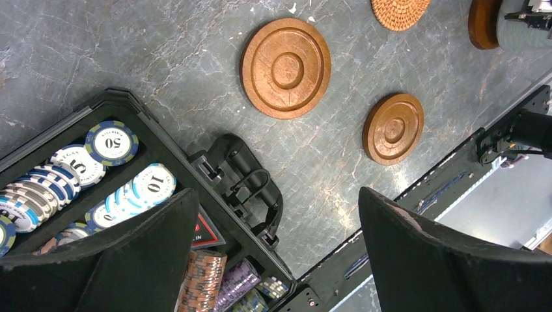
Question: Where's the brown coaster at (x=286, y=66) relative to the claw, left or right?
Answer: It's right for the brown coaster at (x=286, y=66).

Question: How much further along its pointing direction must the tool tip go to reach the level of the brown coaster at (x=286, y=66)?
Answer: 7.8 in ahead.

